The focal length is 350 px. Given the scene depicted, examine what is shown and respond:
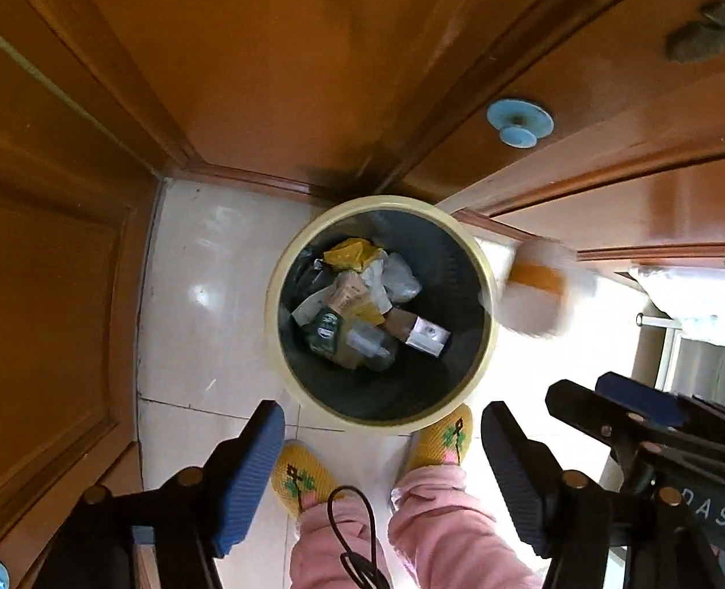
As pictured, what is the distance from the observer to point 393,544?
45.3cm

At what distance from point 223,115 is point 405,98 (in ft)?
0.500

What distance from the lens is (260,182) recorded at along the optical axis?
0.441 m

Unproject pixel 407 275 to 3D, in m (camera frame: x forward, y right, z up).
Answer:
(0.515, 0.065, 0.028)

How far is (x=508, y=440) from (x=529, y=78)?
151 mm

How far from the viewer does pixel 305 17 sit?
0.125 m

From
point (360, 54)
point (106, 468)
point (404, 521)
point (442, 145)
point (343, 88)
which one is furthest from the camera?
point (404, 521)

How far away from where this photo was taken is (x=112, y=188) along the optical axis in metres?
0.324

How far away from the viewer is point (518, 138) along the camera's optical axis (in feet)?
0.530

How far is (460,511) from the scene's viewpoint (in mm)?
432

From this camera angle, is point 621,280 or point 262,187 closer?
point 262,187

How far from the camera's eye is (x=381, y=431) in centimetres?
33.7

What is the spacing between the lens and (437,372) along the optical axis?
0.420m

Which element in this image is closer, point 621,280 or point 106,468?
point 106,468

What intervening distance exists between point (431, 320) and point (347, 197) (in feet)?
0.654

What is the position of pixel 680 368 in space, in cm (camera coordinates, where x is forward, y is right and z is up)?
(59.0, 77.3, -16.4)

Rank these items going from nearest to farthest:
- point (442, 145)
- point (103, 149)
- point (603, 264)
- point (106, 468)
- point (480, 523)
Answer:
point (442, 145) < point (103, 149) < point (106, 468) < point (480, 523) < point (603, 264)

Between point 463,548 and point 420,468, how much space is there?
0.180m

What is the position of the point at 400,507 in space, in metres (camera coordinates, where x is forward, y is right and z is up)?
(0.491, 0.058, -0.337)

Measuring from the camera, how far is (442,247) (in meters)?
0.402

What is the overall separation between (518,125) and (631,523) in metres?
0.178

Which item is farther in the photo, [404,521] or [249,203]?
[249,203]

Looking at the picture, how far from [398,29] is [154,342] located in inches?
21.89
